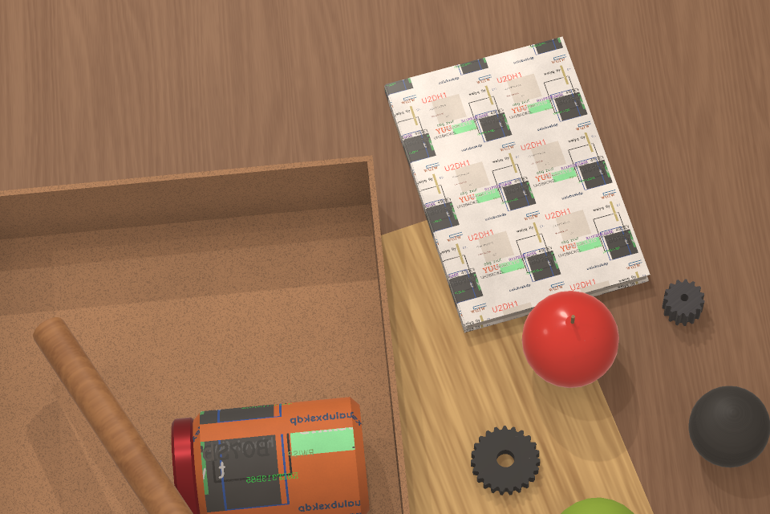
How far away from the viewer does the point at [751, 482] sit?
1.74 m
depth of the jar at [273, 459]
1.67 m
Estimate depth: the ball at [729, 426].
1.70 m
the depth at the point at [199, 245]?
1.82 m
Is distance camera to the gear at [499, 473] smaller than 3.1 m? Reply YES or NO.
YES
